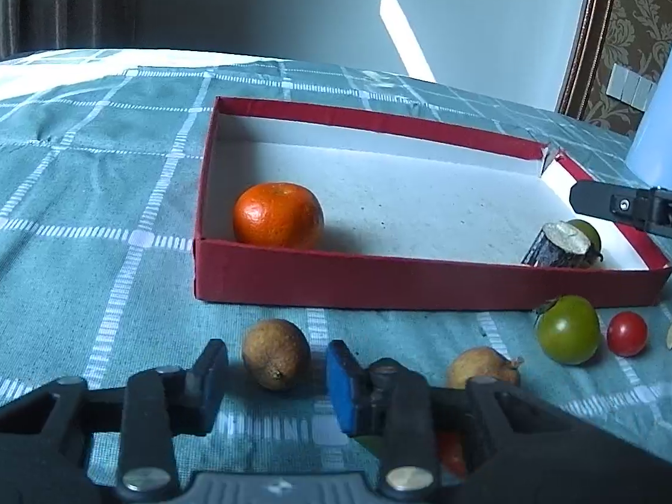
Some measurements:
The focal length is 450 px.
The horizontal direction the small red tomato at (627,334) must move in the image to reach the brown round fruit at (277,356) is left.
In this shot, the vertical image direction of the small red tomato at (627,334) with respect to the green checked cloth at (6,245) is down.
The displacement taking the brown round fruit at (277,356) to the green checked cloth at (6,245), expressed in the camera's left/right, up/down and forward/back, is 14.3 cm left, 3.7 cm up and 5.5 cm forward.
